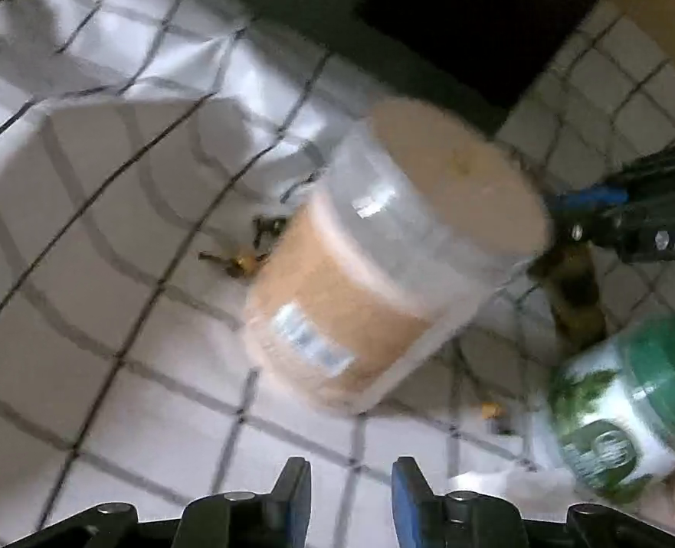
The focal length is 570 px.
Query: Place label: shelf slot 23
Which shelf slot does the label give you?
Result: Shelf slot 23
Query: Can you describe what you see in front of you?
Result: A clear plastic tub with a tan lid and a tan band is tilted above a white cloth with a dark grid pattern. A container with a green lid and a leafy label is at the right, and a black mechanical part reaches in from the right edge. A few small dark and orange items lie on the cloth, and two dark gripper fingers show at the bottom.
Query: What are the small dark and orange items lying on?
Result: They are lying on the white cloth with dark grid lines.
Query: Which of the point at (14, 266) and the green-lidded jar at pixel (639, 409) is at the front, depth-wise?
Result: the point at (14, 266)
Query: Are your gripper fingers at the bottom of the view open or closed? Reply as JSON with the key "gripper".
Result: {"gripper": "open"}
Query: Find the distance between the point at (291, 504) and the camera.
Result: 3.8 inches
